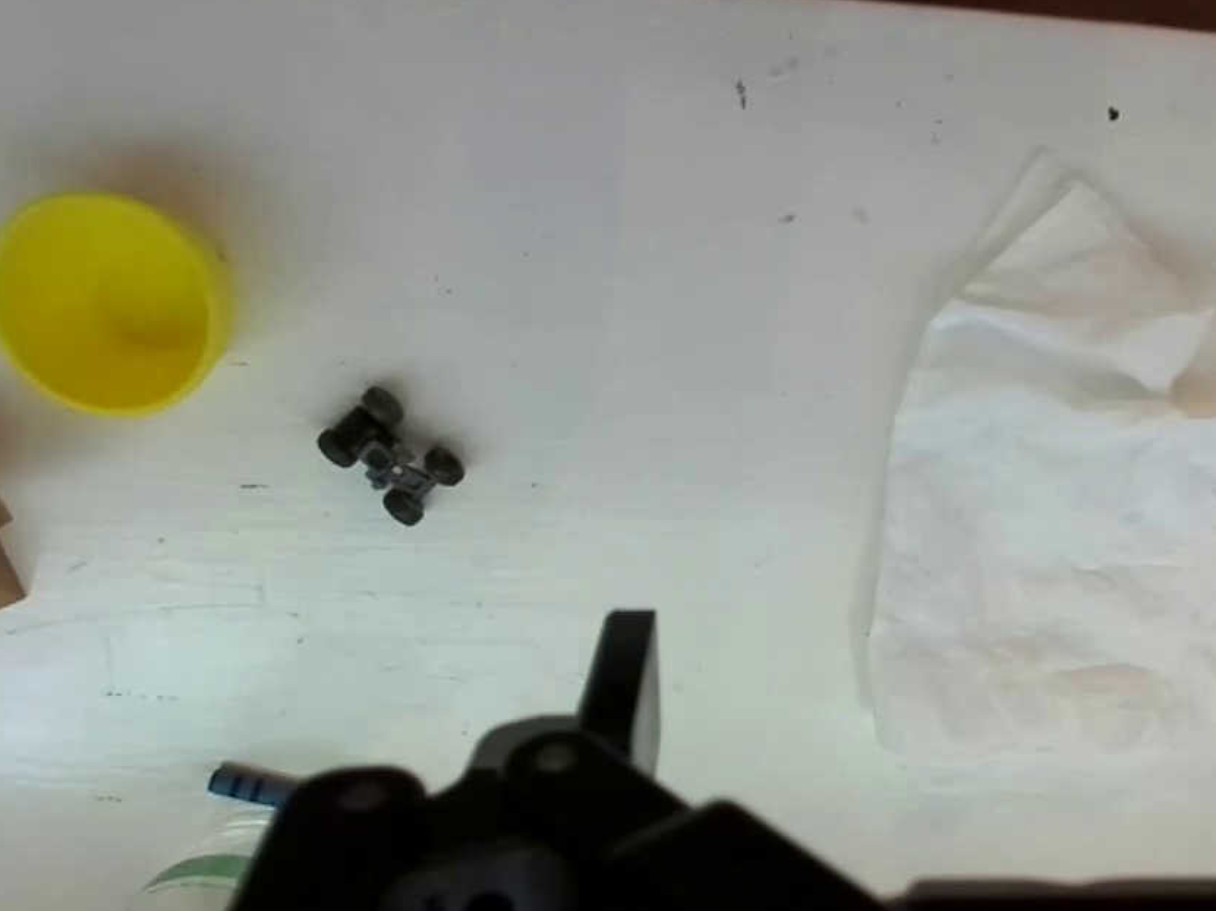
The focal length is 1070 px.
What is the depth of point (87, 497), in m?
0.337
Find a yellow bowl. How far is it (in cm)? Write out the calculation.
Location: (107, 281)
Edge pixels: (106, 195), (106, 413)
Span in pixels = 413 - 195 = 218 px
True span: about 5.9 cm
Depth = focal length * true span / span in pixels = 1070 * 5.9 / 218 = 29.0 cm
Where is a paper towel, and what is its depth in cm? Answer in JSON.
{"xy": [1169, 465], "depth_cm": 36.4}
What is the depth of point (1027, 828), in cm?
40.2
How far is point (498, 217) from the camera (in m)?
0.324
